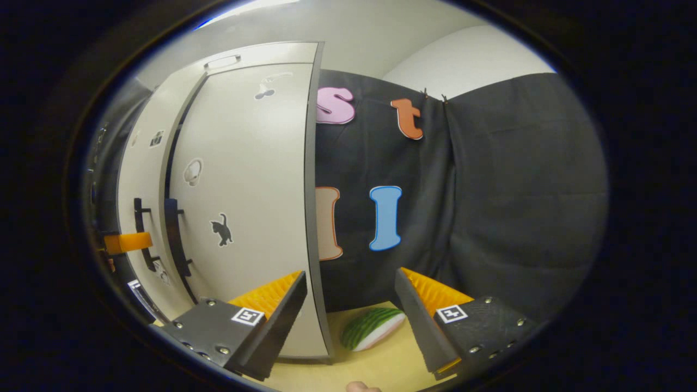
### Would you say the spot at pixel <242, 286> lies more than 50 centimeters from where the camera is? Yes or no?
no

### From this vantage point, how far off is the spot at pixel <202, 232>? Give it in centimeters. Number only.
20.2

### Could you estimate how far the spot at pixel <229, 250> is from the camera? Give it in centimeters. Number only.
21.8

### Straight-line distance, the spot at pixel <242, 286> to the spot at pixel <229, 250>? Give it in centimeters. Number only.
7.6

